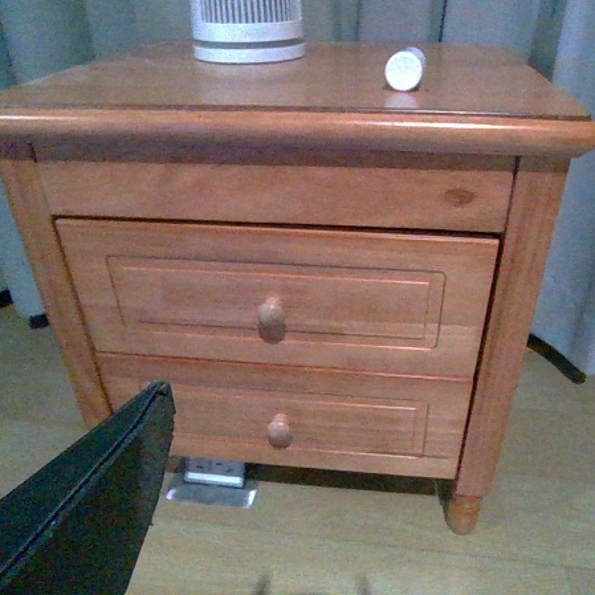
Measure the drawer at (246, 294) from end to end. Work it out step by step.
Real size ~ 37.0 cm
Edge pixels: (75, 285), (485, 308)
Size in the image = sqrt((485 - 75)**2 + (308 - 285)**2) = 411 px
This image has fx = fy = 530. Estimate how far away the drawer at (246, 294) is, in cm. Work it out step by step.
Depth = focal length * real size / size in the image = 530 * 37.0 / 411 = 47.7 cm
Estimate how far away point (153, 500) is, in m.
0.091
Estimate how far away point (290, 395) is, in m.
0.526
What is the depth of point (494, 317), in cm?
45.4
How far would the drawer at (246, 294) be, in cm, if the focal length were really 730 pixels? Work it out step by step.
Depth = focal length * real size / size in the image = 730 * 37.0 / 411 = 65.7 cm
